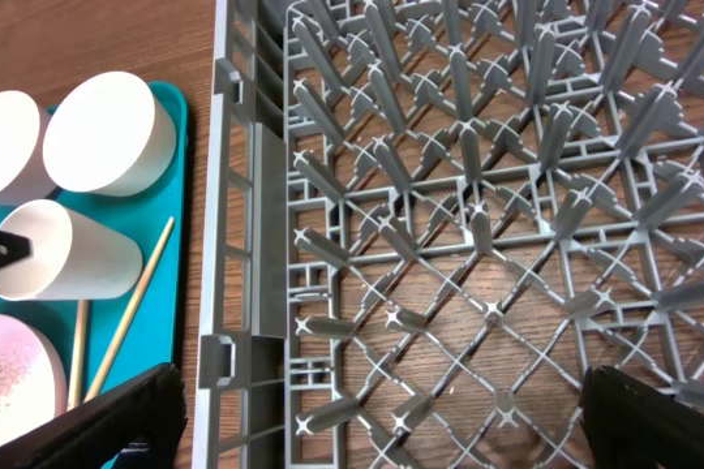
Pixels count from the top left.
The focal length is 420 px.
Q1. Does a leftward nudge carry the teal tray seen at <136, 214> toward the centre or away from the centre of the image?
A1. away from the centre

Q2. If you stood in front of the camera, facing it, which way, left or right, would you turn your head to look straight at the teal tray seen at <136, 214>?
A2. right

